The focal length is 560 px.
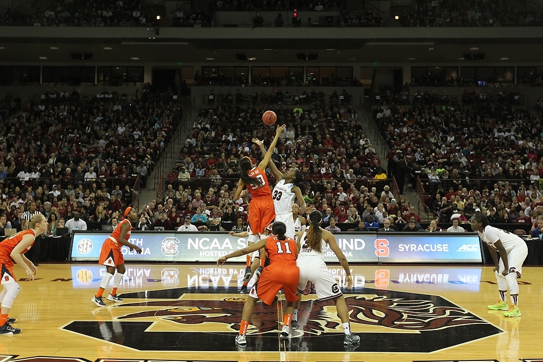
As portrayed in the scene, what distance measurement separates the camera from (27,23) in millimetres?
29672

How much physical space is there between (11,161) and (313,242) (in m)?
20.6

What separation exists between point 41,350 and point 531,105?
32.9 m

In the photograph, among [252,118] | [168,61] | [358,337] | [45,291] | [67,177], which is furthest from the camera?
[168,61]

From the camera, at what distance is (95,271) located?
49.3 ft

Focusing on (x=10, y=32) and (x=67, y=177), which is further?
(x=10, y=32)

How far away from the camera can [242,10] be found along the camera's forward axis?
103 ft

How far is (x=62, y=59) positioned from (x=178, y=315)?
99.3 feet

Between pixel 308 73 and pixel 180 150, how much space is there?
11655 mm

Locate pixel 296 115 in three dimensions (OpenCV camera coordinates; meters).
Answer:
(1.27, -3.38, 29.05)

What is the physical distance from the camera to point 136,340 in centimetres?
750

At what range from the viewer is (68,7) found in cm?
3078

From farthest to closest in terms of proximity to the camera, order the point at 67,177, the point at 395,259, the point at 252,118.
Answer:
the point at 252,118
the point at 67,177
the point at 395,259

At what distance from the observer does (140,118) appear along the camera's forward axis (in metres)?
29.5

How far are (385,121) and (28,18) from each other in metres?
19.5

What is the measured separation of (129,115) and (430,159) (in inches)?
615

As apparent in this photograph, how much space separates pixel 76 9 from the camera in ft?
101

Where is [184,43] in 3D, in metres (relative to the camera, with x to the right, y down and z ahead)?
(-4.72, -7.47, 30.59)

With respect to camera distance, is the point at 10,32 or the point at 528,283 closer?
the point at 528,283

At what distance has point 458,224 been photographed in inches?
698

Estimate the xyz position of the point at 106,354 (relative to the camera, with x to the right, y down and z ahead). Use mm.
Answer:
(-1986, 2094, 6805)

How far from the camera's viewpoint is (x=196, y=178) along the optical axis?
72.7 feet

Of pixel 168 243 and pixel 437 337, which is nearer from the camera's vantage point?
pixel 437 337
